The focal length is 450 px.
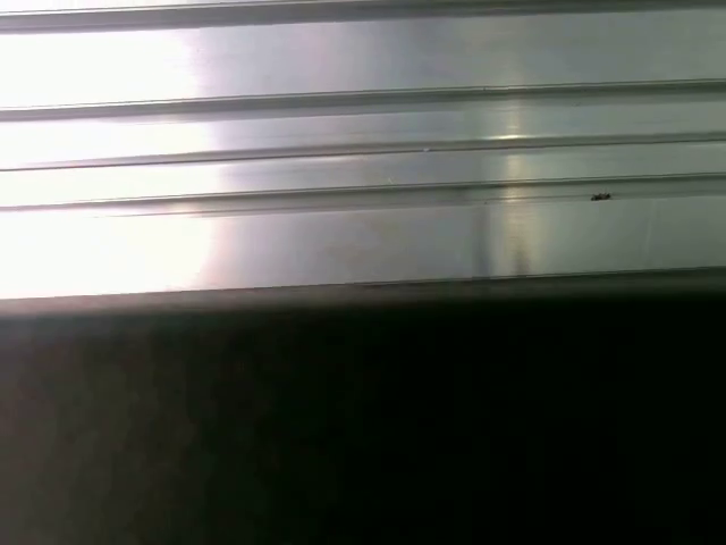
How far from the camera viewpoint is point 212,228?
195 mm

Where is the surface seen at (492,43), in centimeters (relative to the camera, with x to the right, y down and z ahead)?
(5.6, -9.8, 18.8)

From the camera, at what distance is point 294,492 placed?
15.3cm

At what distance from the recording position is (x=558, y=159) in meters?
0.194

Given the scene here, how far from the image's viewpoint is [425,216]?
7.69 inches

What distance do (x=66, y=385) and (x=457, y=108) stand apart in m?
0.183

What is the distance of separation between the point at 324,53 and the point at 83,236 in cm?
13.0

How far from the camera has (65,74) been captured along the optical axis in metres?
0.187

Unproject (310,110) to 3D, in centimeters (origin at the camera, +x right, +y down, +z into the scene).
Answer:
(-2.1, -7.0, 19.0)

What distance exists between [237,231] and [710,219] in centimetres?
20.6

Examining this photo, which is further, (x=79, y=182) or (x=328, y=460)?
(x=79, y=182)

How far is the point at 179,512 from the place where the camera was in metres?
0.155

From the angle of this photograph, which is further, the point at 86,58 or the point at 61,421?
the point at 86,58

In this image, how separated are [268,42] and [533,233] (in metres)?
0.139

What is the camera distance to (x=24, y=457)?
0.508ft

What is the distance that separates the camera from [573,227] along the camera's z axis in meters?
0.195

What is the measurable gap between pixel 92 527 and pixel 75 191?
0.133 metres

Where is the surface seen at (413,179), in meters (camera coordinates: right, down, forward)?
(0.023, -0.042, 0.194)

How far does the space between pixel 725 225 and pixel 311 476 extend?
0.202 m

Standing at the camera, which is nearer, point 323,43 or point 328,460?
point 328,460

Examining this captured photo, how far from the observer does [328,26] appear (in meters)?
0.187
